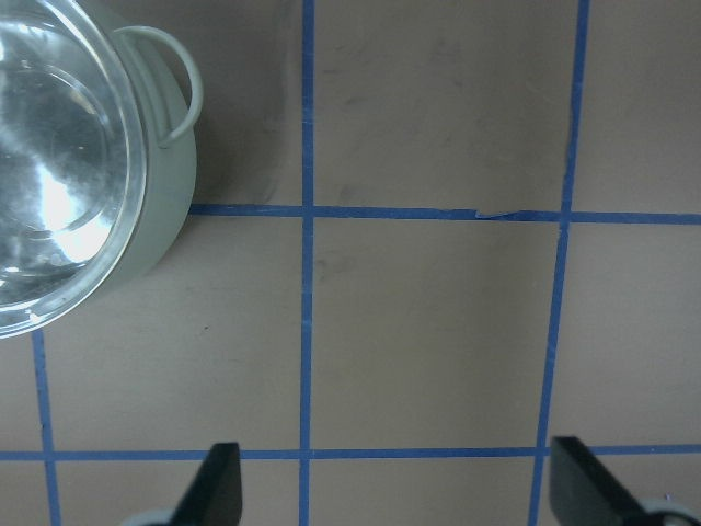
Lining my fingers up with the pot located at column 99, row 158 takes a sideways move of twenty-one centimetres left.
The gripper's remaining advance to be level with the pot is twenty-four centimetres.
